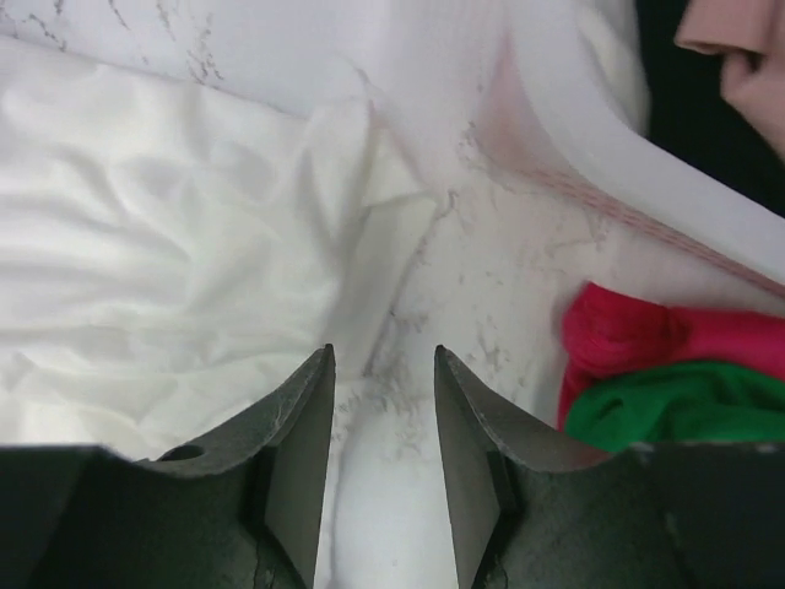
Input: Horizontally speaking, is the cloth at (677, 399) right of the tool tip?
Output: Yes
